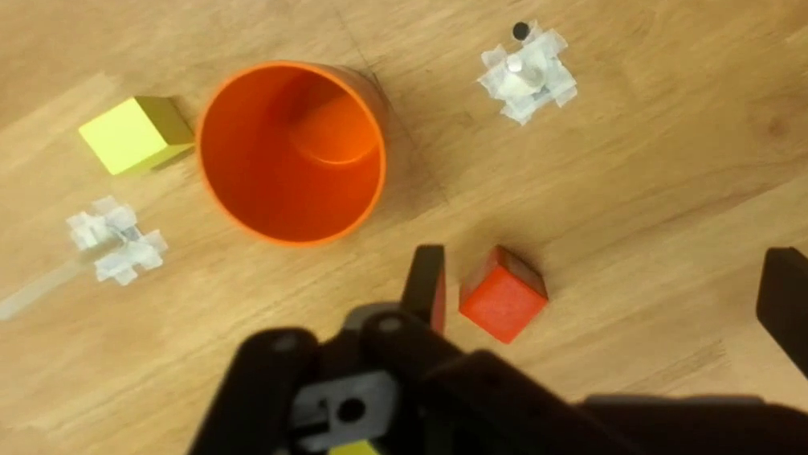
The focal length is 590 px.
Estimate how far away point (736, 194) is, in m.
0.34
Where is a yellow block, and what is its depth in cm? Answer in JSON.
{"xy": [139, 135], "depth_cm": 29.1}
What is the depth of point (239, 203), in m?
0.26
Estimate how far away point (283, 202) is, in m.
0.28
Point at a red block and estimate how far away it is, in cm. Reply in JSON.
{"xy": [503, 296], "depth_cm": 32.3}
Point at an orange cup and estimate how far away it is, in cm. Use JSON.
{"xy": [292, 161], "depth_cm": 31.2}
